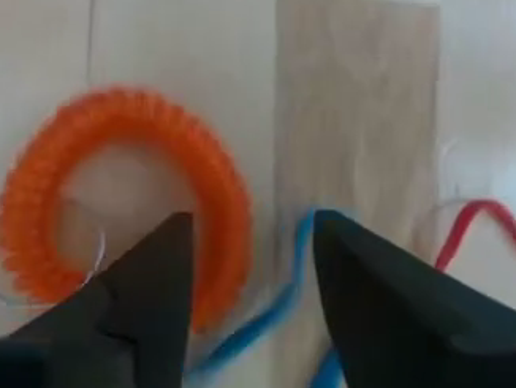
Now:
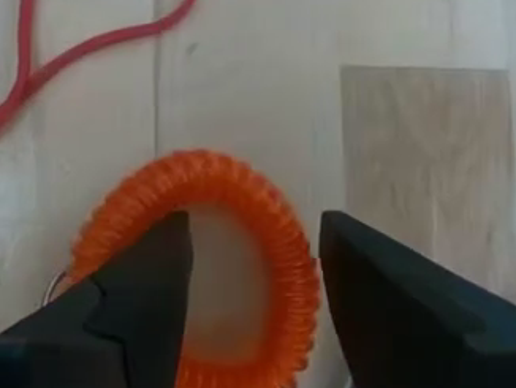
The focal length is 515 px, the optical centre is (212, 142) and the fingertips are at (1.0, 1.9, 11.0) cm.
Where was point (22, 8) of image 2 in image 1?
out of view
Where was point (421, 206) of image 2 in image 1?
[348, 131]
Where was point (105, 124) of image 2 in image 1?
[37, 22]
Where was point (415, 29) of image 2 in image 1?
out of view
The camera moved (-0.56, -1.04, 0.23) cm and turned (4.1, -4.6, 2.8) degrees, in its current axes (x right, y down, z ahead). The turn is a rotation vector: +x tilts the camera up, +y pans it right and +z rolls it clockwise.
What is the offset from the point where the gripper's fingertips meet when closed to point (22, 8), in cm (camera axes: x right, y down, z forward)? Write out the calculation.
Match in image 1: out of view, so can't triangulate
Estimated depth: about 10.0 cm
Right of the camera = (x - centre x) * depth / focal length = (22 - 212) * 10.0 / 515 = -3.7 cm
Down from the camera = (y - centre y) * depth / focal length = (8 - 142) * 10.0 / 515 = -2.6 cm
Offset = (right, down, depth) - fingertips = (-3.7, -2.6, 10.0) - (1.0, 1.9, 11.0) = (-4.7, -4.5, -1.0) cm
Between the fingers? no
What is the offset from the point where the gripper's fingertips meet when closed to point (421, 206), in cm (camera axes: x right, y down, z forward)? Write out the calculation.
Match in image 1: (348, 131)
Lens distortion: small
With the camera's turn undone = (348, 131) rotated by (-4.1, 4.6, -2.8) degrees = (394, 160)
Disparity in y = 160 - 206 = -46 px
Pixels from centre = 160 - 142 = 18 px
Depth = (focal length * move down - pixels from centre * move ahead) / disparity = (515 * (-1.04) - 18 * 0.23) / (-46) = (-535.6 - 4.14) / (-46) = -539.74 / (-46) = 11.7 cm
Right of the camera = (x - centre x) * depth / focal length = (421 - 212) * 11.7 / 515 = 4.7 cm
Down from the camera = (y - centre y) * depth / focal length = (206 - 142) * 11.7 / 515 = 1.5 cm
Offset = (right, down, depth) - fingertips = (4.7, 1.5, 11.7) - (1.0, 1.9, 11.0) = (3.7, -0.4, 0.7) cm
Between the fingers? maybe
